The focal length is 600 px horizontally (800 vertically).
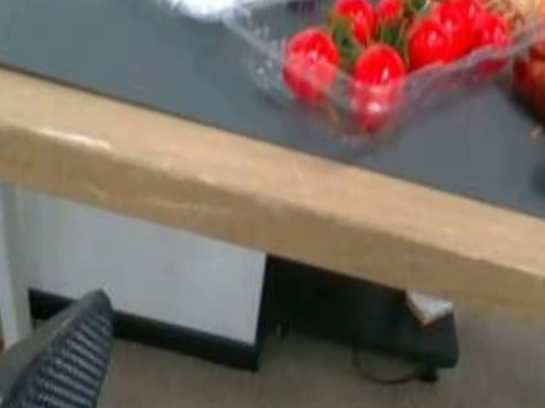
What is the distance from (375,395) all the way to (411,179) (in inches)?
38.15

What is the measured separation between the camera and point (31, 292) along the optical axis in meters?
1.146

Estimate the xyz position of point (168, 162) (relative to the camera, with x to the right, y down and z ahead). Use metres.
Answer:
(-0.041, -0.012, 0.241)

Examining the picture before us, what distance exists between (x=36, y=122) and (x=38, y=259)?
939 millimetres

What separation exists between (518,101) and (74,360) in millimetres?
305

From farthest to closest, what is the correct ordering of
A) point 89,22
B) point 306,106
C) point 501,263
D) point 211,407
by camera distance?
point 211,407 > point 89,22 > point 306,106 > point 501,263

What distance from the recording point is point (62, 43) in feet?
0.948

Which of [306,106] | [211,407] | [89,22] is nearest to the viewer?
[306,106]

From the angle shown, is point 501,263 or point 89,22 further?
point 89,22

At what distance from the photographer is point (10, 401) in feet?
0.285

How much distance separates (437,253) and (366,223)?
0.030 meters

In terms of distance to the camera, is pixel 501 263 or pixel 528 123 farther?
pixel 528 123

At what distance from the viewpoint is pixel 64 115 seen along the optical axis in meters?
0.250

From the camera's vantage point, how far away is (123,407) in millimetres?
1059

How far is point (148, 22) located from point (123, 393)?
2.789ft

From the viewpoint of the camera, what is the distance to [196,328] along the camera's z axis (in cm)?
114.3

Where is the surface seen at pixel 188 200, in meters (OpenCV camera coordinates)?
(-0.033, 0.000, 0.241)

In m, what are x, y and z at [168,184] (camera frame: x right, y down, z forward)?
(-0.040, -0.005, 0.239)

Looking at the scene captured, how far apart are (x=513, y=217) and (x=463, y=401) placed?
103.2 cm

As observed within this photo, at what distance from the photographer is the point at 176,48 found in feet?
1.012

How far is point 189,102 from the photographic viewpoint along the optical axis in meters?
0.274

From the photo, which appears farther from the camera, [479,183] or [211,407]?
[211,407]

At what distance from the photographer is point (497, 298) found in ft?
0.790
